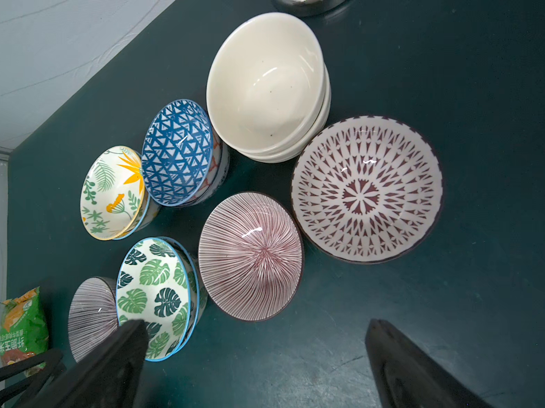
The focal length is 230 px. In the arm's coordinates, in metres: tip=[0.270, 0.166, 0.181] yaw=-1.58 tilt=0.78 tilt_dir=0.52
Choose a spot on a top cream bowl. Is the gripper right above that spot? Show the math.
Top cream bowl: pixel (266, 88)
Spot straight below the gripper: (321, 285)
Gap right in the picture ≈ -0.039 m
Gap up in the picture ≈ 0.194 m
Picture right, in the arm's axes = (cos(yaw), sin(yaw)) = (cos(-1.58), sin(-1.58)) = (-0.009, -1.000)
Picture up, in the arm's axes = (-sin(yaw), cos(yaw)) = (1.000, -0.009)
Move = gap right × picture right + gap up × picture up = -0.039 × (-0.009, -1.000) + 0.194 × (1.000, -0.009) = (0.194, 0.037) m
Target = tip + move = (0.270, 0.166) + (0.194, 0.037) = (0.464, 0.203) m
Length of the move = √(0.194² + 0.037²) = 0.197 m
Lined up (within 0.02 m)? 0.197 ≥ 0.02, so no
